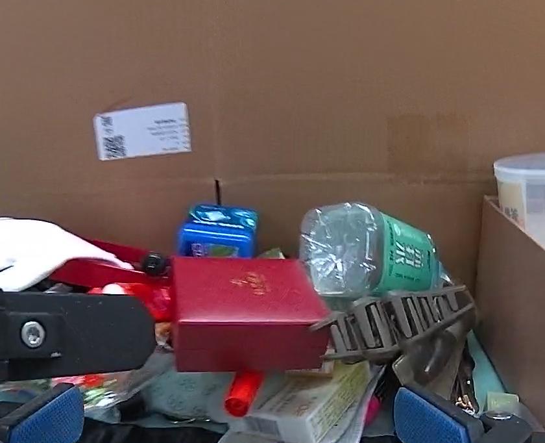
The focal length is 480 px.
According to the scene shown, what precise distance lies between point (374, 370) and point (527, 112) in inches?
10.07

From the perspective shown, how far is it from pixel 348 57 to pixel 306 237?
0.154 m

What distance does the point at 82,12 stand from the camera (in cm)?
35.7

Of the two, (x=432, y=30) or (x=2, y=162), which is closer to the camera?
(x=432, y=30)

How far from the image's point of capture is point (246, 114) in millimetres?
382

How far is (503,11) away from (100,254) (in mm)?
375

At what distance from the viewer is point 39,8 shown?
35.6cm

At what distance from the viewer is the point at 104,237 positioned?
1.354ft

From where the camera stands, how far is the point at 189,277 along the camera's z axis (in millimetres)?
267

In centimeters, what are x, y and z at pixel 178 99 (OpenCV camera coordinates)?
(-7.4, -9.9, 37.9)

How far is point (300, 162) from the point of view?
392 mm

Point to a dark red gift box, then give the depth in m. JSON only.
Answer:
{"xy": [248, 314], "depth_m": 0.243}

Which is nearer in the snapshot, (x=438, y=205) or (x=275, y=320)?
(x=275, y=320)

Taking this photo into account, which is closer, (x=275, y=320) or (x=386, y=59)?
(x=275, y=320)

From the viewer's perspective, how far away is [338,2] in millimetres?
353

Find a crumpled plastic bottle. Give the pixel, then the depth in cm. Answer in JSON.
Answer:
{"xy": [365, 249], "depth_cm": 27.9}

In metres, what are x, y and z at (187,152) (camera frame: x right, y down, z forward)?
(-0.069, -0.057, 0.392)

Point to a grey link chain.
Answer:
[398,324]

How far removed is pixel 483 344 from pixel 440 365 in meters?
0.105

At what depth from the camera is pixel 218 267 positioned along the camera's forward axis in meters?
0.279
